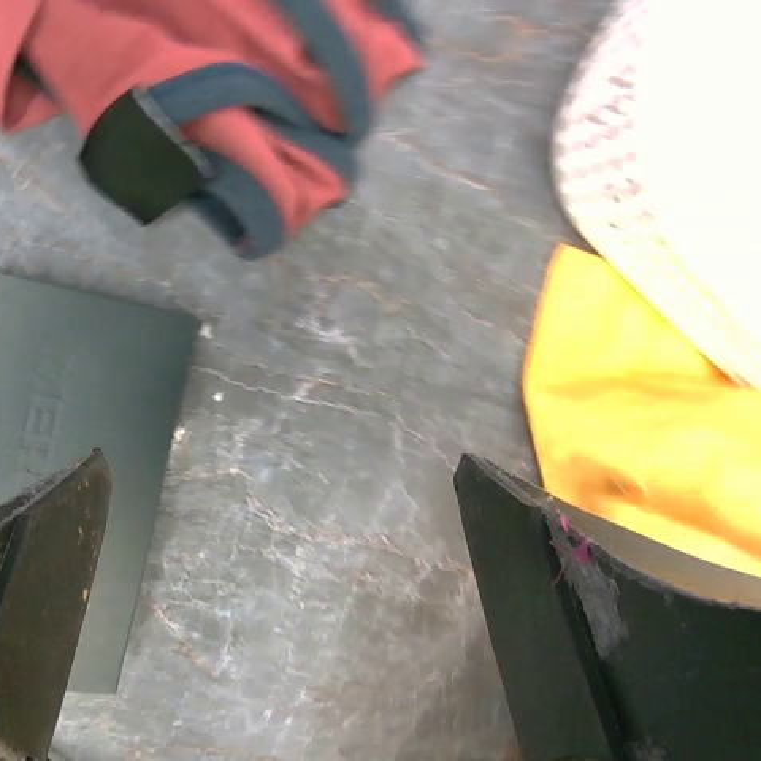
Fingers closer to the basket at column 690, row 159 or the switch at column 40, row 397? The switch, it's closer.
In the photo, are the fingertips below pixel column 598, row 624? No.
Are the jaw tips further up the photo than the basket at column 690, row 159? No.
